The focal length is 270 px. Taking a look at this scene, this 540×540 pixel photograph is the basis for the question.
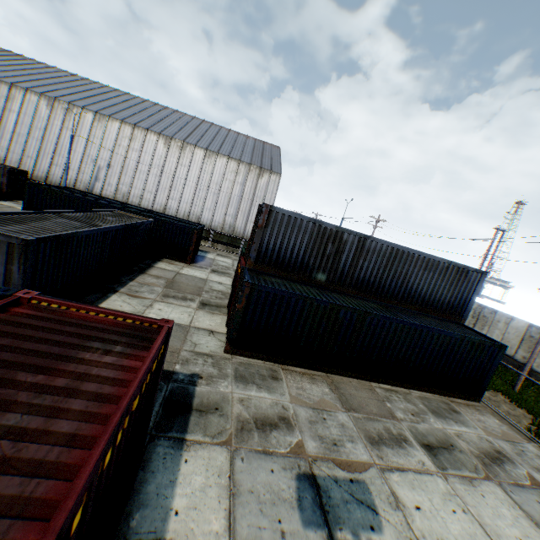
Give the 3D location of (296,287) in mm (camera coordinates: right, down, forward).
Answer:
(1177, 766, 11961)

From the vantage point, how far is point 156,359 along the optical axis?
4551mm

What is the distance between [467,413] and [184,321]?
504 inches

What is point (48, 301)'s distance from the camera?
4.70 meters

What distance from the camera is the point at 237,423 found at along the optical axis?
723cm

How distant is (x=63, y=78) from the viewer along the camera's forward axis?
37094mm

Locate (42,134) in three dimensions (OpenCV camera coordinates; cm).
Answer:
(-2582, -1538, 3066)

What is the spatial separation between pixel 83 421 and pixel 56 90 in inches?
1764

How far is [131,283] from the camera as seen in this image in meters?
14.5

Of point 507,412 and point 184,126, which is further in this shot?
point 184,126

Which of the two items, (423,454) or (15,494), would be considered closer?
(15,494)

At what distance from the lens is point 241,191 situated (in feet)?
115

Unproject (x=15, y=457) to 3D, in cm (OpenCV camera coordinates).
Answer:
(-217, 160, 230)

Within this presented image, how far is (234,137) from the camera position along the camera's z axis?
41750mm

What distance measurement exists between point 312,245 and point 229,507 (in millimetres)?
9796

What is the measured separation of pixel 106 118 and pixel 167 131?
6719mm

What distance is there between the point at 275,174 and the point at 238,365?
30.6 m

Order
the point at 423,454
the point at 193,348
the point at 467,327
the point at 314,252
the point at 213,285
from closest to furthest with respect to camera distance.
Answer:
1. the point at 423,454
2. the point at 193,348
3. the point at 314,252
4. the point at 467,327
5. the point at 213,285

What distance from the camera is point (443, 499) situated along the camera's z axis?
267 inches

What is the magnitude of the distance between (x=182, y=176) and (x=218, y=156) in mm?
5190

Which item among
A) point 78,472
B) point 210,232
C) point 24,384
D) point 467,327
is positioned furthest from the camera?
point 210,232

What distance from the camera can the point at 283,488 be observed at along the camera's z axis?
19.1 feet

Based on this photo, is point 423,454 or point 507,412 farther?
point 507,412
